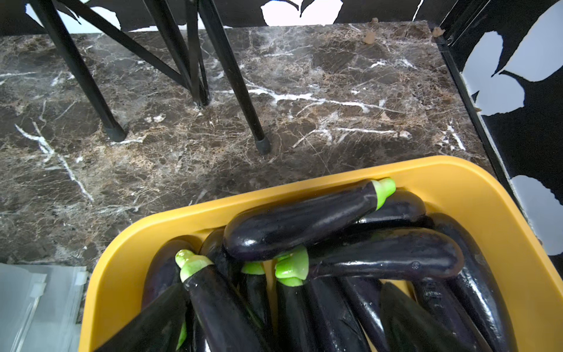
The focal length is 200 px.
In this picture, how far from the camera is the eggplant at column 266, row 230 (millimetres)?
166 millimetres.
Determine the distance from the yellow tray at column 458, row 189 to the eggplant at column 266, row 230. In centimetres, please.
19.8 centimetres.
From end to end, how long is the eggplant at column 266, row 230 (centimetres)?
14.7 centimetres.
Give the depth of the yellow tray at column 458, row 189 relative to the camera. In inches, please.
7.9 inches.
